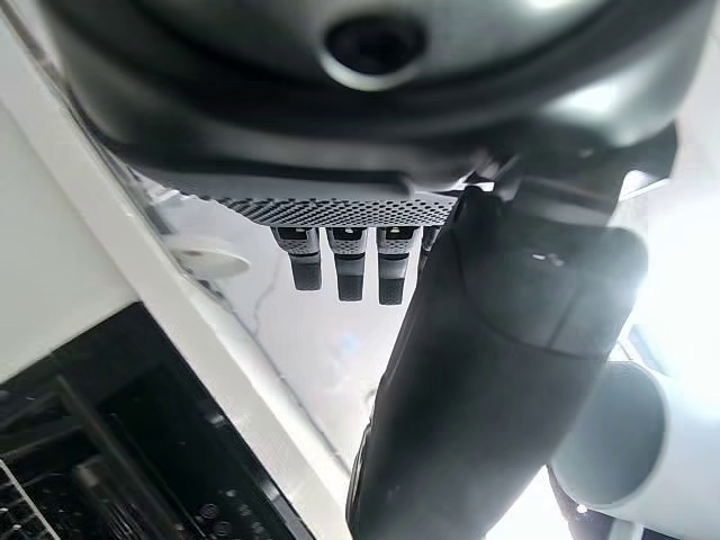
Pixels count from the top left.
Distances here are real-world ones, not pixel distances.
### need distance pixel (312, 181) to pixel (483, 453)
~0.074 meters.

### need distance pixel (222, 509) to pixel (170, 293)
~0.221 meters.

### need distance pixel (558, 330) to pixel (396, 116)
~0.052 meters.

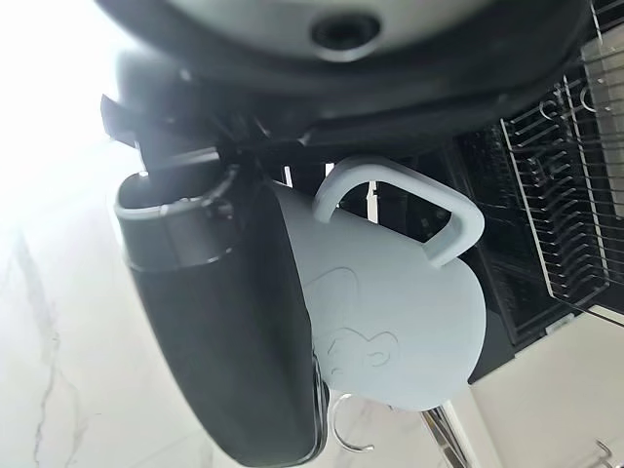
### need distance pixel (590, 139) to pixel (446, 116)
~0.499 meters.

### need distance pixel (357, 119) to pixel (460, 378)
~0.100 meters.

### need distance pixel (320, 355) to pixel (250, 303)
~0.045 meters.

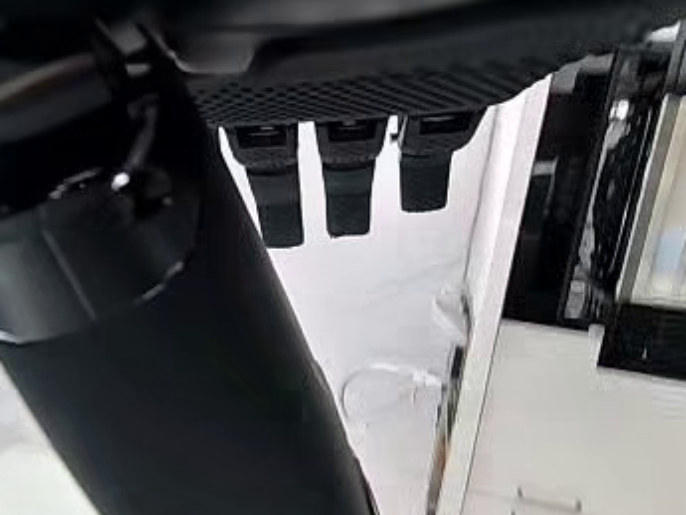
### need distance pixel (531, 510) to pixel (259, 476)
~1.416 meters.

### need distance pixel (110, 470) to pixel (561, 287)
~1.231 meters.

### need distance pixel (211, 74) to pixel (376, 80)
~0.024 meters.

